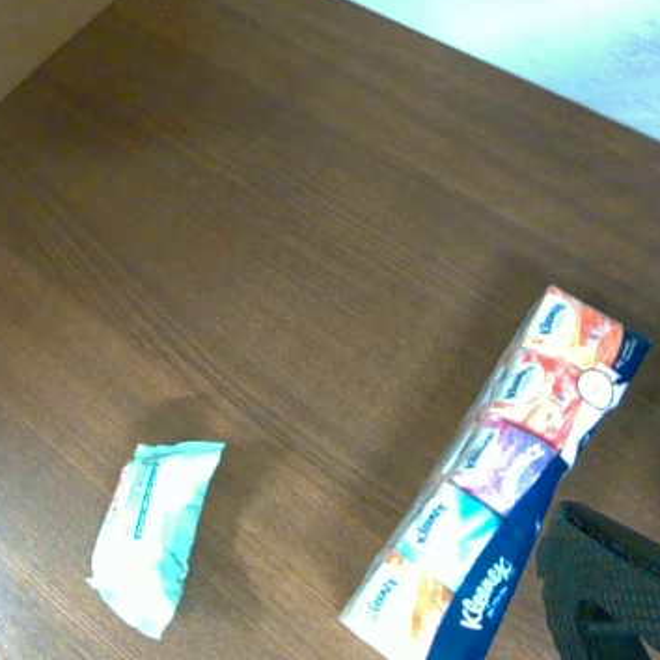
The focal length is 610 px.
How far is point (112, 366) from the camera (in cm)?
48.4
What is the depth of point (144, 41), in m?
0.629
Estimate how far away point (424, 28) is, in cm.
60.2
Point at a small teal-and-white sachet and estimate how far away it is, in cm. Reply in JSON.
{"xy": [157, 536], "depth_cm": 38.7}
